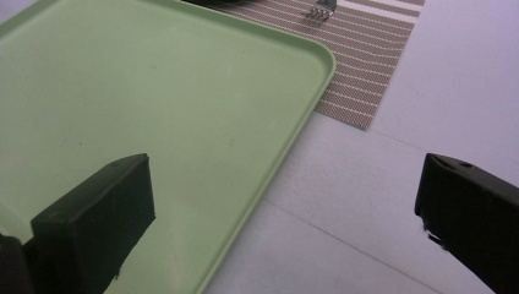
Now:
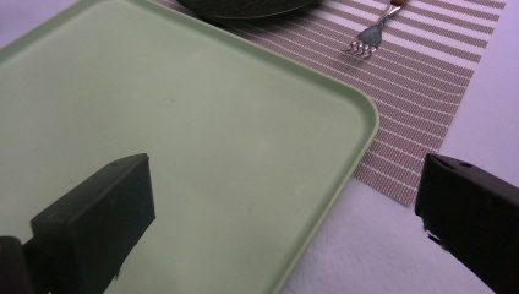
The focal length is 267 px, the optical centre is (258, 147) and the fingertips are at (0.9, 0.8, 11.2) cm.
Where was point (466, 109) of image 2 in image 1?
[409, 53]
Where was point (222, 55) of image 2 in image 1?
[196, 27]
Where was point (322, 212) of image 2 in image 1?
[290, 140]
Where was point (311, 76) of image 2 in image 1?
[276, 36]
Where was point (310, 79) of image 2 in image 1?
[276, 39]
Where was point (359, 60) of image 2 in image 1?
[318, 23]
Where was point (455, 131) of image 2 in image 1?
[401, 70]
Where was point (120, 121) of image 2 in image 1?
[107, 90]
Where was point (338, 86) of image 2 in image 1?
[300, 41]
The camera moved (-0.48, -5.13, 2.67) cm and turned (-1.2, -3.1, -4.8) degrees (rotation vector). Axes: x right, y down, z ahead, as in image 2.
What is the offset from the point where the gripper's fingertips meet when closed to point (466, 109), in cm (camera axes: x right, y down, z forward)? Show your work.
Same point in image 1: (409, 53)
Lens distortion: small
With the camera's turn undone = (409, 53) rotated by (1.2, 3.1, 4.8) degrees = (438, 58)
Shift in y = 58 − 109 = -51 px
Pixels from centre = 58 − 147 = -89 px
Depth = (focal length × move down − pixels from centre × move ahead) / shift = (267 × (-5.13) − (-89) × 2.67) / (-51) = (-1369.71 − (-237.63)) / (-51) = -1132.08 / (-51) = 22.2 cm
Right of the camera ≈ 17.6 cm
Down from the camera ≈ -3.2 cm
From the fingertips = (right, down, depth) − fingertips = (17.6, -3.2, 22.2) − (0.9, 0.8, 11.2) = (16.7, -4.0, 11.0) cm
If I closed now, would that point be between the fingertips? no
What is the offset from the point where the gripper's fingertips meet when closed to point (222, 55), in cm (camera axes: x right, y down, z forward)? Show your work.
Same point in image 1: (196, 27)
Lens distortion: small
With the camera's turn undone = (196, 27) rotated by (1.2, 3.1, 4.8) degrees = (221, 17)
Shift in y = 17 − 55 = -38 px
Pixels from centre = 17 − 147 = -130 px
Depth = (focal length × move down − pixels from centre × move ahead) / shift = (267 × (-5.13) − (-130) × 2.67) / (-38) = (-1369.71 − (-347.1)) / (-38) = -1022.61 / (-38) = 26.9 cm
Right of the camera = (x − centre x) × depth / focal length = (222 − 258) × 26.9 / 267 = -3.6 cm
Down from the camera = (y − centre y) × depth / focal length = (55 − 147) × 26.9 / 267 = -9.3 cm
From the fingertips = (right, down, depth) − fingertips = (-3.6, -9.3, 26.9) − (0.9, 0.8, 11.2) = (-4.5, -10.1, 15.7) cm
If I closed now, would that point be between the fingertips? no
